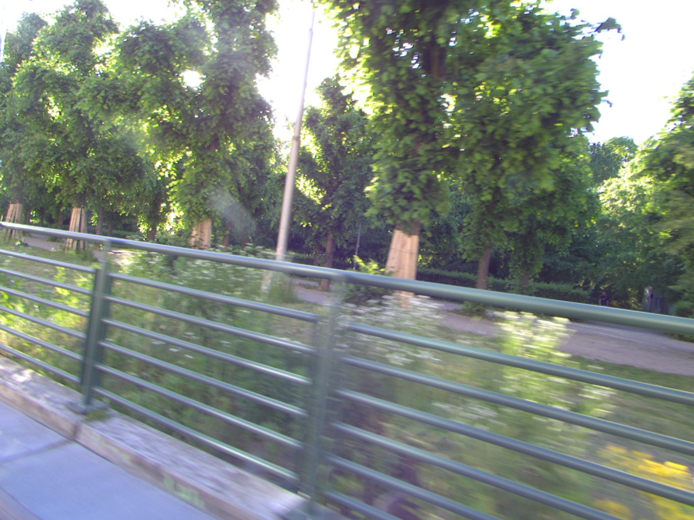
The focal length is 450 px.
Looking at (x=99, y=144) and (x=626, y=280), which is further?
(x=626, y=280)

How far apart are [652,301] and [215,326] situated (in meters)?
67.3

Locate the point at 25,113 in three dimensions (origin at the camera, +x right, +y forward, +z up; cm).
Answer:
(-1170, 1621, 515)

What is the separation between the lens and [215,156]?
13.2m

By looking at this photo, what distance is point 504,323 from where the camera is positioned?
49.4ft

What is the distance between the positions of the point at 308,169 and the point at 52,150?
29.8 feet

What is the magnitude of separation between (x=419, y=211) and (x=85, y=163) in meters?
12.4

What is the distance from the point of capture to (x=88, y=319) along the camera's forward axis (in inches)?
224

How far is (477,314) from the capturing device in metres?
15.7

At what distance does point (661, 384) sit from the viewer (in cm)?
757

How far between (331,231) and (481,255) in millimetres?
6271

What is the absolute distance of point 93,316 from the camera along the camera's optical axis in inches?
243

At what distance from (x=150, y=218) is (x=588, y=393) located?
26151 millimetres

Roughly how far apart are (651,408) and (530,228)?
17080 millimetres

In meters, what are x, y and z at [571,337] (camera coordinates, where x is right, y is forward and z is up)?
(6.54, 13.40, -2.18)

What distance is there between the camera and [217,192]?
44.7 feet

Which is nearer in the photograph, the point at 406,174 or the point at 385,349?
the point at 385,349

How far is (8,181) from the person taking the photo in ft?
67.6

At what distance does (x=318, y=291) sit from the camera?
19105 millimetres

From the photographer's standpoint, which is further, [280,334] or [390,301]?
[390,301]

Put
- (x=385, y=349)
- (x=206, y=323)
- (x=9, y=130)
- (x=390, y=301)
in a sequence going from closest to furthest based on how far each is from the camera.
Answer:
(x=206, y=323) → (x=385, y=349) → (x=390, y=301) → (x=9, y=130)

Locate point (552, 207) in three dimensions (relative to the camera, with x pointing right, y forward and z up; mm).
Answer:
(7128, 15965, 1738)

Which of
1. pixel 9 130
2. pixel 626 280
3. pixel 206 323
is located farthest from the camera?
pixel 626 280
